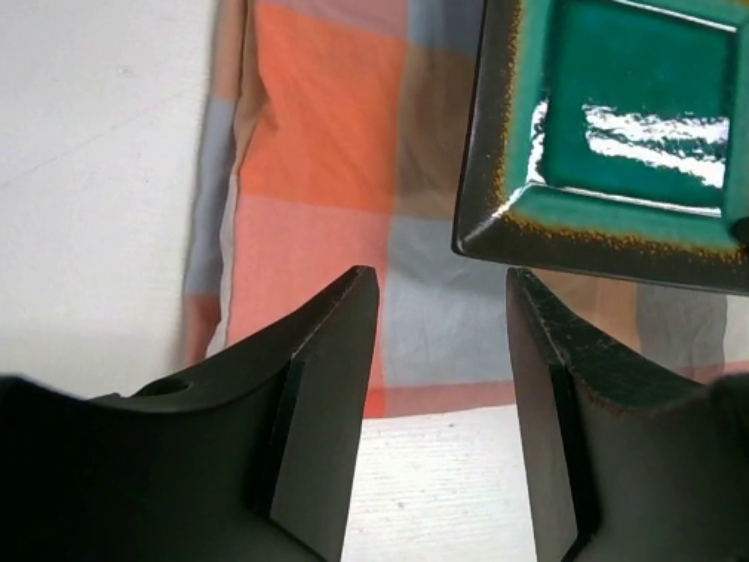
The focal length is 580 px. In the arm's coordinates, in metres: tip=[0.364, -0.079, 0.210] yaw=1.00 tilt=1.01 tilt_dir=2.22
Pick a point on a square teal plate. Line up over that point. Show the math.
Square teal plate: at (639, 120)
Going straight down, the gripper lands at: (287, 257)
Gap right in the image ≈ 0.183 m
Gap up in the image ≈ 0.076 m
Image right, in the arm's axes = (cos(yaw), sin(yaw)) = (cos(1.00), sin(1.00)) = (0.540, 0.841)
Image up, in the arm's axes = (-sin(yaw), cos(yaw)) = (-0.841, 0.540)
Move = gap right · image right + gap up · image up = 0.183 · (0.540, 0.841) + 0.076 · (-0.841, 0.540) = (0.035, 0.195) m
Target = tip + move = (0.364, -0.079) + (0.035, 0.195) = (0.399, 0.116) m
Length of the move = √(0.035² + 0.195²) = 0.198 m
Lined up already (within 0.02 m)? 0.198 ≥ 0.02, so no
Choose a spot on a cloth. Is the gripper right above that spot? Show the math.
Cloth: at (349, 21)
Going straight down, the gripper lands at: (287, 257)
Gap right in the image ≈ 0.033 m
Gap up in the image ≈ 0.133 m
Image right, in the arm's axes = (cos(yaw), sin(yaw)) = (cos(1.00), sin(1.00)) = (0.540, 0.841)
Image up, in the arm's axes = (-sin(yaw), cos(yaw)) = (-0.841, 0.540)
Move = gap right · image right + gap up · image up = 0.033 · (0.540, 0.841) + 0.133 · (-0.841, 0.540) = (-0.094, 0.100) m
Target = tip + move = (0.364, -0.079) + (-0.094, 0.100) = (0.270, 0.021) m
Length of the move = √((-0.094)² + 0.100²) = 0.137 m
Lined up (within 0.02 m)? 0.137 ≥ 0.02, so no
